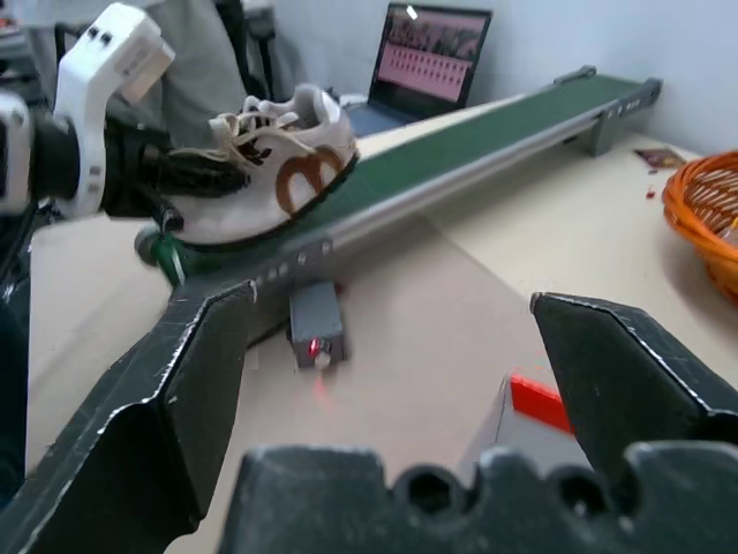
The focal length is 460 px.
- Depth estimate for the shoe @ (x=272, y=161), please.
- 32.5 centimeters.
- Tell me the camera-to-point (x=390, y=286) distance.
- 41.8 centimeters.
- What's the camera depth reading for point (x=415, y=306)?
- 39.6 centimeters.
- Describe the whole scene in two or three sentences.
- A green conveyor belt runs across a pale tabletop, with a white and brown shoe at its near end beside a black and white robot gripper. An open laptop stands behind the belt, and an orange basket sits at the right edge. The dark jaws of the camera's own gripper fill the foreground, with a small grey box showing a red light beyond them.
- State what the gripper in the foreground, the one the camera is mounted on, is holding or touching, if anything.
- The foreground gripper's jaws are open and don't appear to be holding anything.
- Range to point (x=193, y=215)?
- 30.9 centimeters.
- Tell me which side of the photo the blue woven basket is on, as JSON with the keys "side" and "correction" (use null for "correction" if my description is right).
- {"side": "right", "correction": "The woven basket is orange, not blue."}
